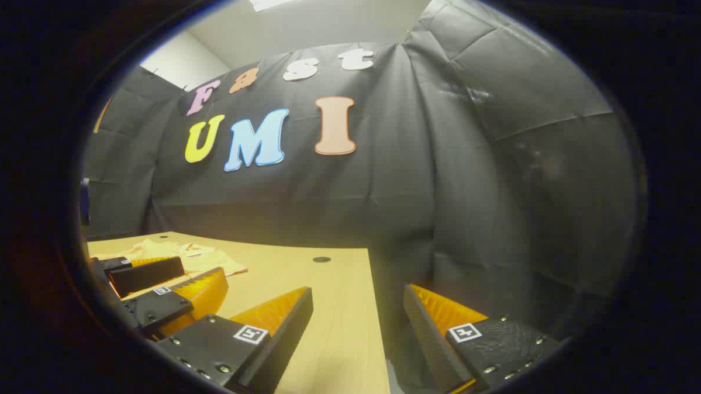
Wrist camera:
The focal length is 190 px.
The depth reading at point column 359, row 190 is 68.7 centimetres.
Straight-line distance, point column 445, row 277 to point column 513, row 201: 36.2 centimetres.
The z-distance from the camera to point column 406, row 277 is 60.1 centimetres.
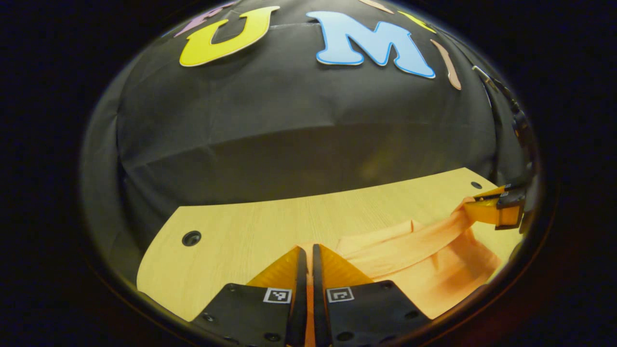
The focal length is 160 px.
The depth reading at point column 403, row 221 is 26.5 centimetres.
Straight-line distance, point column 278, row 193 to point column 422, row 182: 43.6 centimetres.
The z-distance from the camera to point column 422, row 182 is 38.5 centimetres.
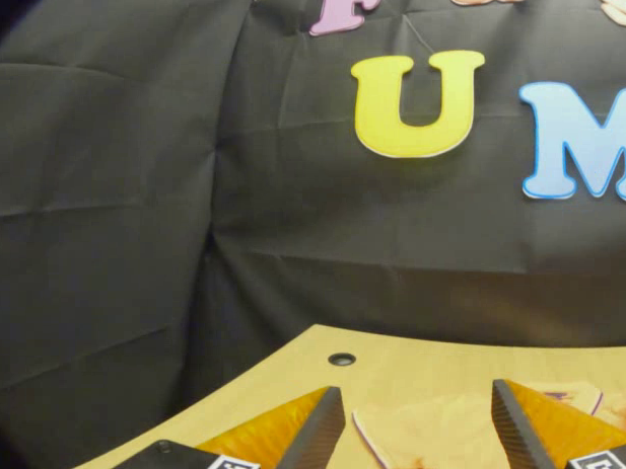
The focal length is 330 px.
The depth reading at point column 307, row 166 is 91.4 centimetres.
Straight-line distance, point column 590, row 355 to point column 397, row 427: 48.3 centimetres.
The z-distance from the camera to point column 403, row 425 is 40.3 centimetres.
